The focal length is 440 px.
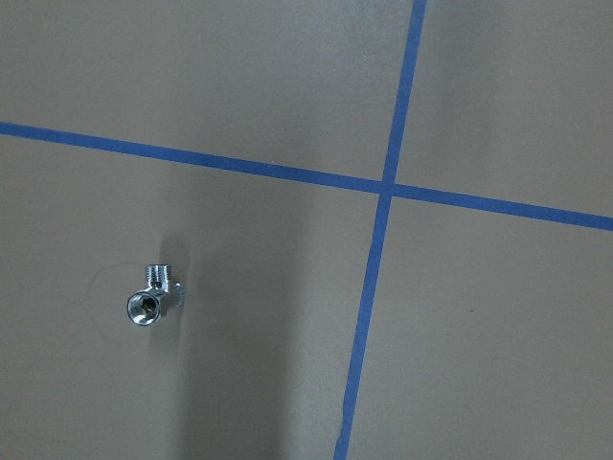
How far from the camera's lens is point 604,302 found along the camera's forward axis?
0.340 meters

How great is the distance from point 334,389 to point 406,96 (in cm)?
24.1

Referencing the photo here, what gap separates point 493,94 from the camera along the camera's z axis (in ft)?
1.119

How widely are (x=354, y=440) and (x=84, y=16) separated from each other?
412 millimetres

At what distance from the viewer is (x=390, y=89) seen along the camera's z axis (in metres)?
0.347

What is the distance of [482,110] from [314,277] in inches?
7.27

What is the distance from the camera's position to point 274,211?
356 mm

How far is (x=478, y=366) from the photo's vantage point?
13.73 inches

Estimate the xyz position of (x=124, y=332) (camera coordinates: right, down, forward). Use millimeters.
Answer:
(-153, 87, 369)

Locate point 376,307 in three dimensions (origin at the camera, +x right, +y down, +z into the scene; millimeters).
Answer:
(56, 63, 353)

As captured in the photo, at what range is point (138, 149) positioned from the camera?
363 mm

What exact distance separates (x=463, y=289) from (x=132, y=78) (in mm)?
317

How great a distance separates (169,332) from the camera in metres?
0.366

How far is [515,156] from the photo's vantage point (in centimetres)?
34.1

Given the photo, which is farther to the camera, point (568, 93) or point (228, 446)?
point (228, 446)

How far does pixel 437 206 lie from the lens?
0.347m

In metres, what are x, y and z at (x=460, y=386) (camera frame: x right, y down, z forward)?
(0.122, 0.126, 0.350)

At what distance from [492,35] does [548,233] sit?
0.158 meters

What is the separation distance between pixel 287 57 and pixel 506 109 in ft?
0.575

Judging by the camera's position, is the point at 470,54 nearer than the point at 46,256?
Yes

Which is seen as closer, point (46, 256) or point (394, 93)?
point (394, 93)
